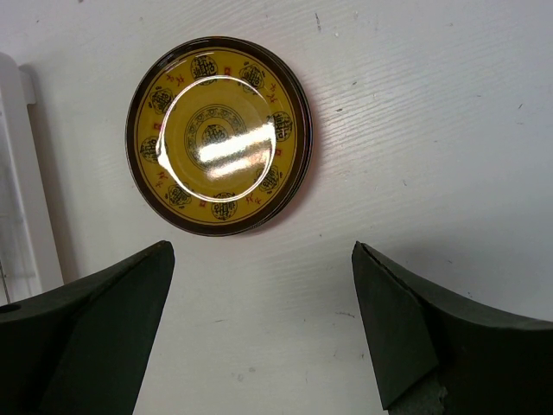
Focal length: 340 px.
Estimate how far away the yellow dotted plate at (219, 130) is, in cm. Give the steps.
Actual size ≈ 15.2 cm
Edges: (219, 37), (219, 234)
Size in pixels = 234 − 37 = 197 px
Depth = focal length × actual size ÷ size in pixels = 340 × 15.2 ÷ 197 = 26.2 cm
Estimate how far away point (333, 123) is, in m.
0.261
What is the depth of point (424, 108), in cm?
24.2
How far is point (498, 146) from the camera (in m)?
0.231
